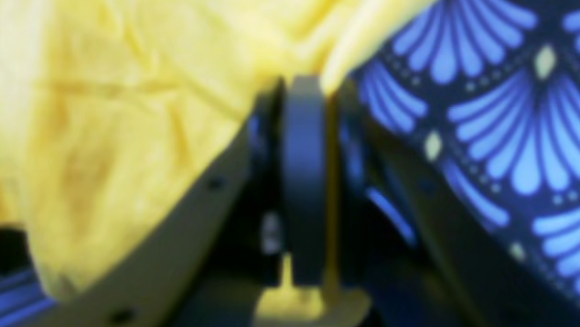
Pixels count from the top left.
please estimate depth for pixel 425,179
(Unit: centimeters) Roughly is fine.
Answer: 8
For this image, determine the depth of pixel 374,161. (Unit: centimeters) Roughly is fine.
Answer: 9
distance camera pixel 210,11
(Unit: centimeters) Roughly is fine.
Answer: 13
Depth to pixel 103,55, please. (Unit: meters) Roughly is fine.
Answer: 0.14
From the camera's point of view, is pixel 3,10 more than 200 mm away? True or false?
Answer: False
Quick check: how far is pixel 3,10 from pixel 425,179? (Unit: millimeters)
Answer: 141
